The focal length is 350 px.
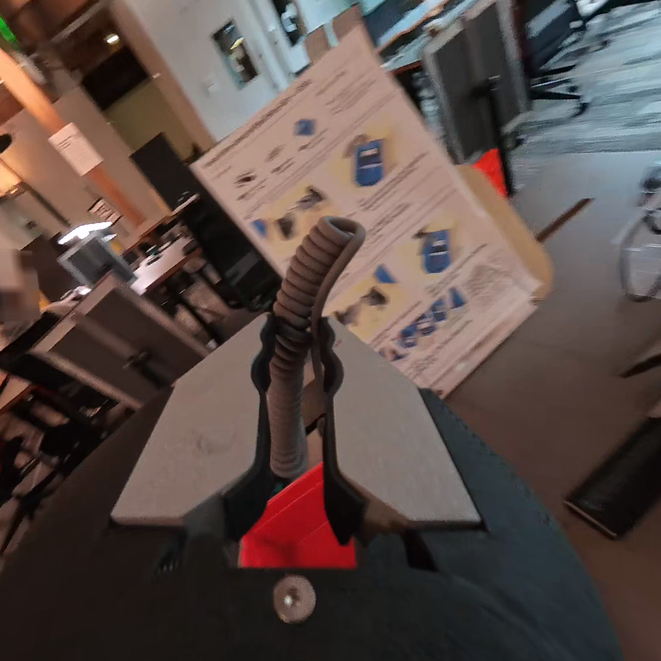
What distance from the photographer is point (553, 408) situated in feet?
1.66

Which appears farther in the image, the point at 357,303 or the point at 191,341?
the point at 191,341

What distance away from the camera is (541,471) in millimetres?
456

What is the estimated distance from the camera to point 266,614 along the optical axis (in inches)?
1.79

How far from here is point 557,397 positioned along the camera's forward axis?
0.52 m

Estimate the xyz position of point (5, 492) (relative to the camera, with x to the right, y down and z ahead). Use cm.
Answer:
(-188.3, 93.2, 181.9)

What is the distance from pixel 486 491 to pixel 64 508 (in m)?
0.08

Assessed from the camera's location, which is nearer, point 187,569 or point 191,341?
point 187,569

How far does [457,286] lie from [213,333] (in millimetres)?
2441

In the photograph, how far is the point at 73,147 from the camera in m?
3.83

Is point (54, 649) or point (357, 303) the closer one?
point (54, 649)

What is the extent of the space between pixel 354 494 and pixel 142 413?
0.174ft

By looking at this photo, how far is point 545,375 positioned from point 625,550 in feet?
0.76

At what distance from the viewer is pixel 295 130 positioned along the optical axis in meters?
0.49

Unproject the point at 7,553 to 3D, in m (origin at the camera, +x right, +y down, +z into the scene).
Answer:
(-2.122, 1.456, 2.043)

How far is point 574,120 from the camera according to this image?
8.362 ft

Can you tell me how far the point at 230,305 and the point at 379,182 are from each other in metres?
1.72

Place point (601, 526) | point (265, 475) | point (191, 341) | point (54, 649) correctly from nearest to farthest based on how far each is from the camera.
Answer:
1. point (54, 649)
2. point (265, 475)
3. point (601, 526)
4. point (191, 341)

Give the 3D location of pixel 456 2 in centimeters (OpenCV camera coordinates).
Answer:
(132.7, -354.1, 421.6)

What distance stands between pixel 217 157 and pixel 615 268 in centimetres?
63.7

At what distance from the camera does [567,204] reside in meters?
0.79

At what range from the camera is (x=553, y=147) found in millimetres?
2434

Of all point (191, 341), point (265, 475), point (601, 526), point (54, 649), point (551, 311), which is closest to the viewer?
point (54, 649)
